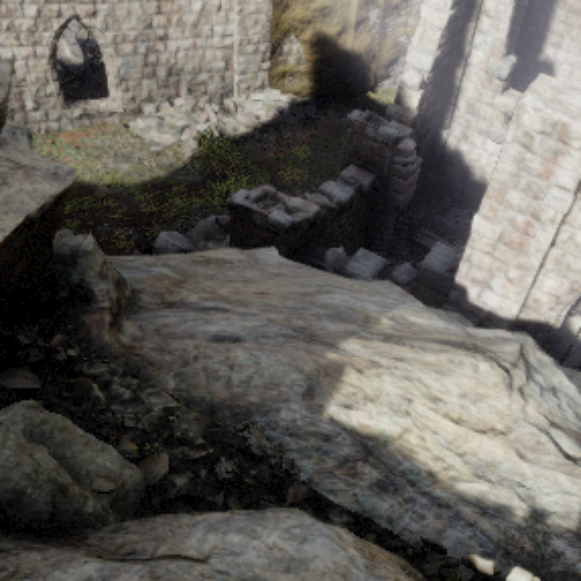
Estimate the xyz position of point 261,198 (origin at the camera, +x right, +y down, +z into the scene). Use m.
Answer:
(-0.48, -1.87, 14.16)

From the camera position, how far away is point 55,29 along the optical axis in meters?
22.6

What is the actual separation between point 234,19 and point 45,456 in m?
23.1

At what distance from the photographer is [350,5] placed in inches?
1021

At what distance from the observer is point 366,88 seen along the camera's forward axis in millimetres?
28529

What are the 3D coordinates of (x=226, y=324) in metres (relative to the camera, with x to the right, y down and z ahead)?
(-0.55, 0.34, 6.45)

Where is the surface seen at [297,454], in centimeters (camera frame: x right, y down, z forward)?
(8, 128, 506)

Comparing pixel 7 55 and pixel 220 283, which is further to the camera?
pixel 7 55

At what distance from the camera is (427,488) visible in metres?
4.96

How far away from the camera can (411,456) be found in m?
5.14

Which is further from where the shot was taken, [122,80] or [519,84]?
[519,84]

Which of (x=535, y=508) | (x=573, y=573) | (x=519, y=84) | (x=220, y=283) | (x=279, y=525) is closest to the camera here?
(x=279, y=525)

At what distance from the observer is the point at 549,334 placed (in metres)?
11.5

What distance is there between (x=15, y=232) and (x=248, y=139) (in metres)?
20.6

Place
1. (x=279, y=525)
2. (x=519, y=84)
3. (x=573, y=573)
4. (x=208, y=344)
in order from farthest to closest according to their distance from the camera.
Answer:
(x=519, y=84) > (x=208, y=344) > (x=573, y=573) > (x=279, y=525)

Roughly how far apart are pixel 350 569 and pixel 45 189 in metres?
3.56

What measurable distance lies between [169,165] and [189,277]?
15649mm

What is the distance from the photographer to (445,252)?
12300 millimetres

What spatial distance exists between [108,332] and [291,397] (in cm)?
164

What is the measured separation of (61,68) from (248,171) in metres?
10.1

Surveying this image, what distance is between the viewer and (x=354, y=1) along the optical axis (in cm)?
2578

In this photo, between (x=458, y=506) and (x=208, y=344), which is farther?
(x=208, y=344)

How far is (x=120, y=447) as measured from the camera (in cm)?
448
